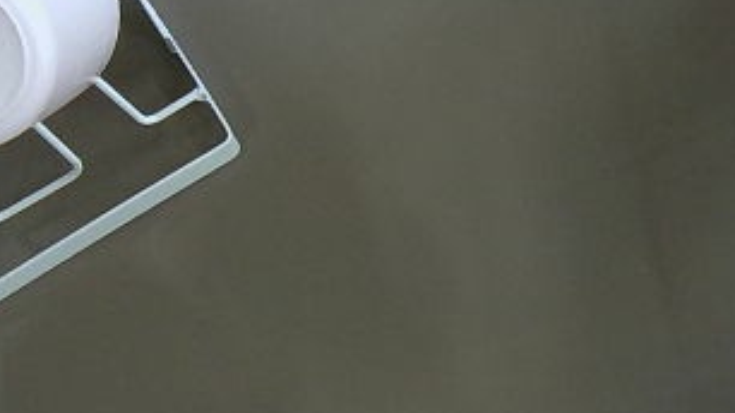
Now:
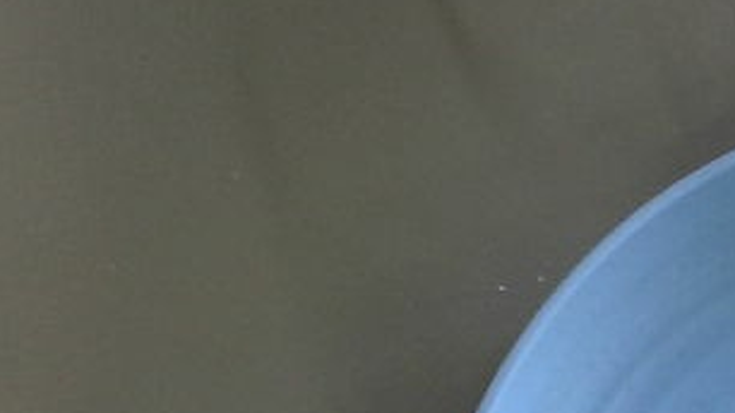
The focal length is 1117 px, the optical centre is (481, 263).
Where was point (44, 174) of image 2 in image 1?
[549, 266]
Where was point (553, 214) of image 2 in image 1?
out of view
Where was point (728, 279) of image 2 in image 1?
out of view
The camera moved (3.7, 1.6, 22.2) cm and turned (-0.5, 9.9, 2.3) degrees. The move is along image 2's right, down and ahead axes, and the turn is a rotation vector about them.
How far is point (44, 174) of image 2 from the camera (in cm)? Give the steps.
Same point in image 1: (549, 266)
Lens distortion: small
Corrected for the turn = (549, 266) rotated by (0.5, -9.9, -2.3) degrees = (355, 257)
Shift in x = 355 - 44 = 311 px
Pixels from centre = 355 - 481 = -126 px
Depth = (focal length * move right - pixels from centre * move ahead) / shift = (1117 * 3.7 - (-126) * 22.2) / 311 = (4132.9 - (-2797.2)) / 311 = 6930.1 / 311 = 22.3 cm
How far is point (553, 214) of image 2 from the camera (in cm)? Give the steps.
Same point in image 1: out of view, so can't triangulate
Depth ~ 23.5 cm
